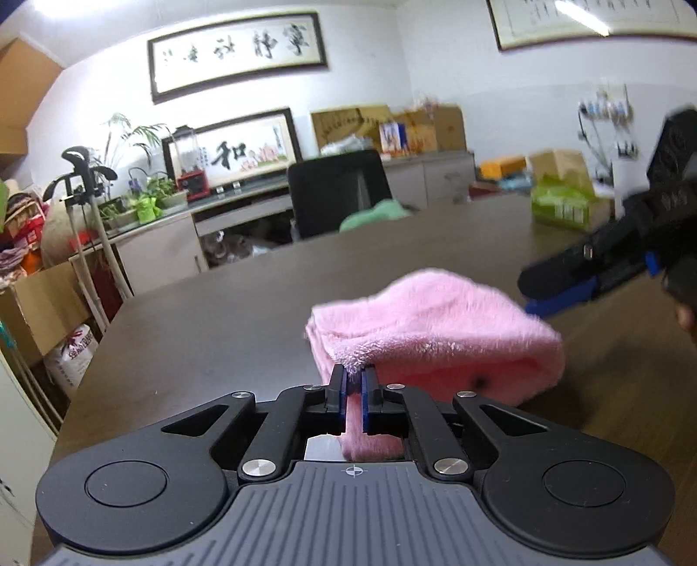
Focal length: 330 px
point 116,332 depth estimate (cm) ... 37.5
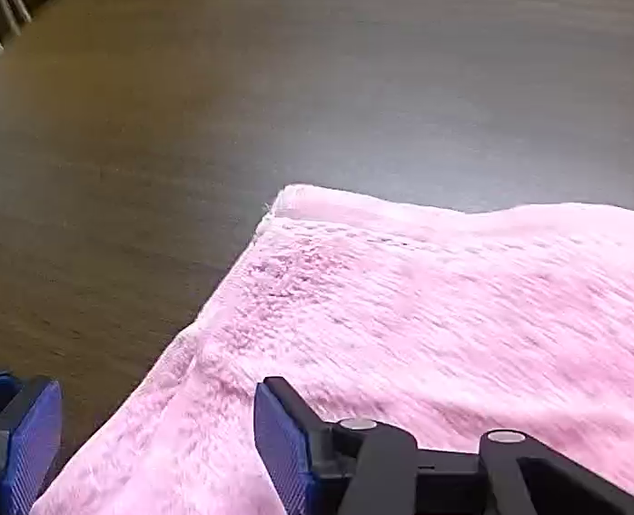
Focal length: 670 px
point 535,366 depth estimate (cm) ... 18.1
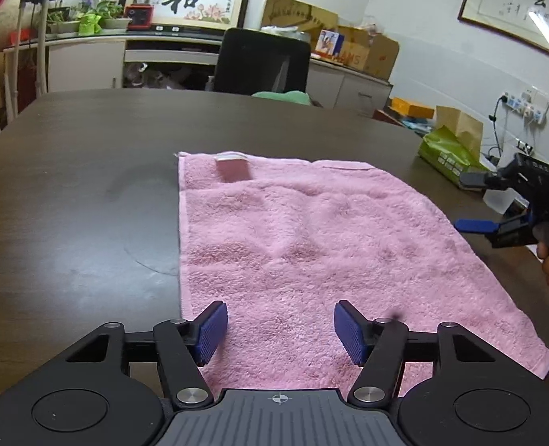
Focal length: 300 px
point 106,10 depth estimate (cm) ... 104.4
